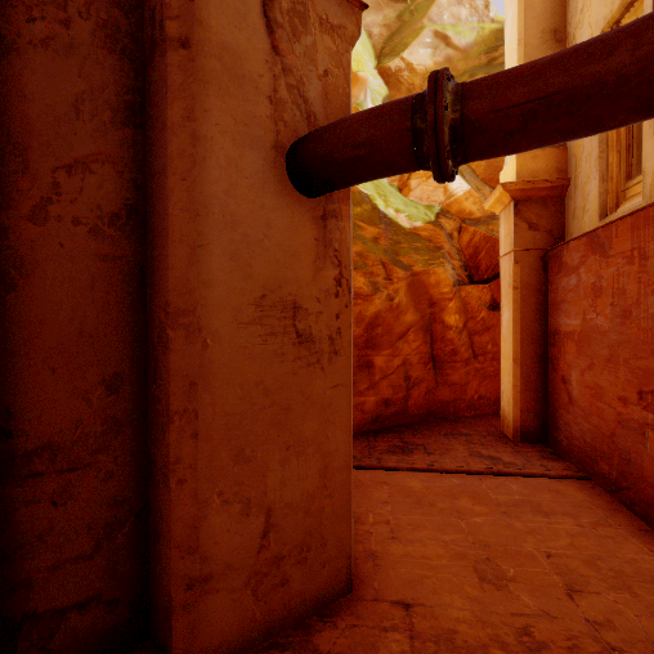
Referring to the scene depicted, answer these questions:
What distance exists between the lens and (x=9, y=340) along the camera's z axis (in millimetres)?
2708

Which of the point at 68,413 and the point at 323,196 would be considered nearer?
the point at 68,413

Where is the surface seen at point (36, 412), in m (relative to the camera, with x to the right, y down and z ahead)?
(-2.10, 0.62, 2.82)

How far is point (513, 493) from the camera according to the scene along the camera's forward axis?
6.56 m

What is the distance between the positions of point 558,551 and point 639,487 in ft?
5.86

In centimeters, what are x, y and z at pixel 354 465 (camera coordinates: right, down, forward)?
(47, 249, 753)

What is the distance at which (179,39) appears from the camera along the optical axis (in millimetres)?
2927

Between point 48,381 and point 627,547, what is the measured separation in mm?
6341

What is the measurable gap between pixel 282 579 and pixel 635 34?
434 centimetres

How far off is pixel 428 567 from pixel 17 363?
4404 millimetres

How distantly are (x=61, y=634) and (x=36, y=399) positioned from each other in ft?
5.81

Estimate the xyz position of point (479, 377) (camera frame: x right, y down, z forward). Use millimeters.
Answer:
(4207, 1408, 11898)

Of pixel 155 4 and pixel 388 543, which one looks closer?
pixel 155 4

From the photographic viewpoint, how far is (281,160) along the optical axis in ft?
11.4

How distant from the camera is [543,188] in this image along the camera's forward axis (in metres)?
8.86

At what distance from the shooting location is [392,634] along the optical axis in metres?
3.59

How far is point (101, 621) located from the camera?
10.3 feet

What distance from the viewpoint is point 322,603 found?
3.84 m

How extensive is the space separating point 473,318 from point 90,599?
10.8 m

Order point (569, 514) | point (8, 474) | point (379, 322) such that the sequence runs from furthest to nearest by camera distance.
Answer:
1. point (379, 322)
2. point (569, 514)
3. point (8, 474)

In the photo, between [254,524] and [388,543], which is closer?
[254,524]

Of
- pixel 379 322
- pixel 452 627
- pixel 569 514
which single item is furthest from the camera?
pixel 379 322

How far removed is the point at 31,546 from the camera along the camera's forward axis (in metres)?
2.82
